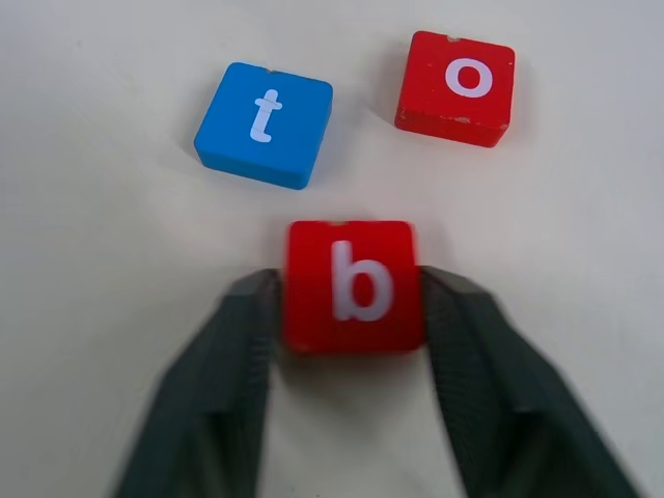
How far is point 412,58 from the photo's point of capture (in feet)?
0.375

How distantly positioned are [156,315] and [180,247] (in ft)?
0.058

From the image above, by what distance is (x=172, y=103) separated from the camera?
11.8 centimetres

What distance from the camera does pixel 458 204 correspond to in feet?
0.356

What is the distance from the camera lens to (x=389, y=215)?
10.7cm

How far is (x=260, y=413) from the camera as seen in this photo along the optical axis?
0.072 meters

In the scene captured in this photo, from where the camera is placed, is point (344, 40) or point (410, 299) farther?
point (344, 40)

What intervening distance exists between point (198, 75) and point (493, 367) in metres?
0.112

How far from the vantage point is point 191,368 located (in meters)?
0.063

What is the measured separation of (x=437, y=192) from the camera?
0.360 ft

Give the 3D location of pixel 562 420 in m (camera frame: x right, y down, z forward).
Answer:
(0.034, 0.025, 0.058)

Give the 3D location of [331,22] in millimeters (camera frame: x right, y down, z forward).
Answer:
(2, -72, 129)

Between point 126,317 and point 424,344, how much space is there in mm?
70

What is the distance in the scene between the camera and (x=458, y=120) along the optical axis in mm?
108

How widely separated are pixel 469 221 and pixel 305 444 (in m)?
0.067

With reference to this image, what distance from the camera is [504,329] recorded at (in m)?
0.068

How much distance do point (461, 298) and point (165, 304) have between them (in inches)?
2.63

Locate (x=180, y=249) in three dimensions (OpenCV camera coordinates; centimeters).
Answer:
(-3.6, 0.0, 10.2)

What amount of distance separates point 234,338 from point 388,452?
0.145 ft
